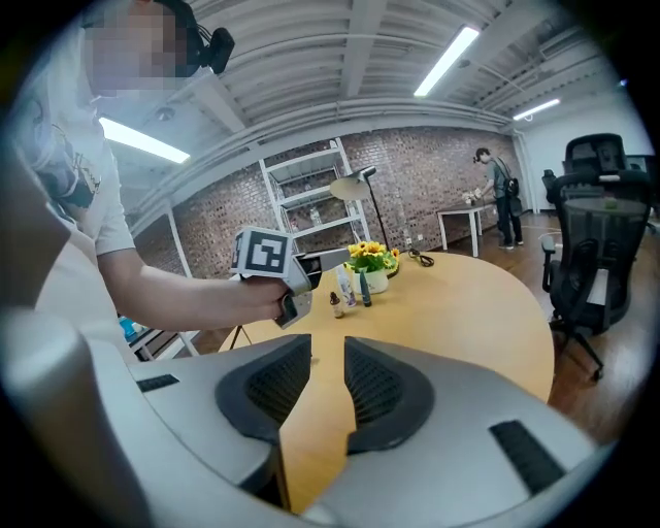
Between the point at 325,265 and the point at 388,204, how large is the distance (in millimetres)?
2544

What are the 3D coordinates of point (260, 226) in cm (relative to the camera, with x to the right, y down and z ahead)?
(-109.9, -52.0, 240.6)

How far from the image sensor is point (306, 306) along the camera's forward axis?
0.821ft

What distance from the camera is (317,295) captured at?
2.159ft

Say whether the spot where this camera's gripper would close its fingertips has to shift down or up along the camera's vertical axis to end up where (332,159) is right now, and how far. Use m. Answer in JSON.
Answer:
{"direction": "up", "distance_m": 1.397}

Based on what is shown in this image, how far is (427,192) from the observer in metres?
2.38

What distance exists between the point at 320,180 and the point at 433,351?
8.227 ft

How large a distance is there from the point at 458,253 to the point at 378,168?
1941 millimetres

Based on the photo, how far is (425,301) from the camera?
0.38 m

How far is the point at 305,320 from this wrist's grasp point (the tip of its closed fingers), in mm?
420

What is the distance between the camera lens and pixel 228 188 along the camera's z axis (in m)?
2.25

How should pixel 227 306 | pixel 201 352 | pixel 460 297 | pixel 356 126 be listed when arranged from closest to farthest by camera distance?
pixel 227 306
pixel 460 297
pixel 201 352
pixel 356 126

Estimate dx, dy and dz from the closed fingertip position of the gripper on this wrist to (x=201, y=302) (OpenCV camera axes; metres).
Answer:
(-0.168, 0.009, 0.070)

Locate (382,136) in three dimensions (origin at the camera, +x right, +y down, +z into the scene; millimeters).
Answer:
(937, -2087, 2189)

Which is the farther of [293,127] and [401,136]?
[401,136]

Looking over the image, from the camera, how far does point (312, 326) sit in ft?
1.47

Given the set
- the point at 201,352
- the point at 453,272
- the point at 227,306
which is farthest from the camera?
the point at 201,352

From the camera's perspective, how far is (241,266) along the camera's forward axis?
0.18 m

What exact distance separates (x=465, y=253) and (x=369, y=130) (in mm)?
2600

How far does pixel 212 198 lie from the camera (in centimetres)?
226.4

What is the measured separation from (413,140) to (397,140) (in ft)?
1.06

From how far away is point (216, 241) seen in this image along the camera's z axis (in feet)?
7.90

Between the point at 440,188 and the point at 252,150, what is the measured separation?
3393mm

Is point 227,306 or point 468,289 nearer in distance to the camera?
point 227,306

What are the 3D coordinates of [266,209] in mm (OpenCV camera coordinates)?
(-985, -781, 2364)

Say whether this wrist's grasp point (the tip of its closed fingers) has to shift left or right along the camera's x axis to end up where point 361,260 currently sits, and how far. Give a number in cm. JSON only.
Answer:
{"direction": "right", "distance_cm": 11.8}

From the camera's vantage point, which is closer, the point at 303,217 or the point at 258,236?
the point at 258,236
